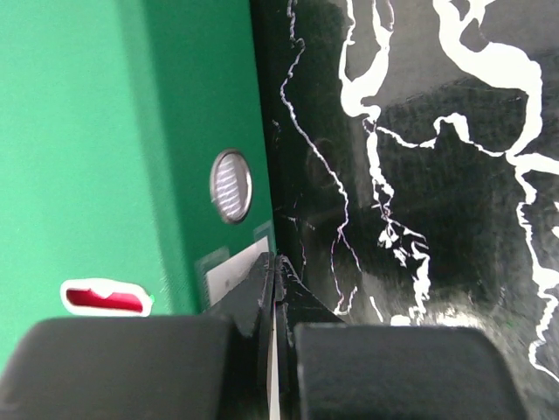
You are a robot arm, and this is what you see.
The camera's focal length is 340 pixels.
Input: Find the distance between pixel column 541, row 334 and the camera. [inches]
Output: 4.6 in
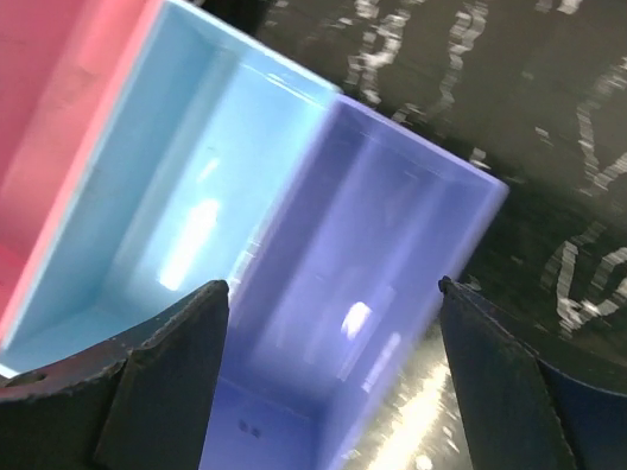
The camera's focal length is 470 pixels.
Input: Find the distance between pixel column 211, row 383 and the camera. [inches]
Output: 5.3 in
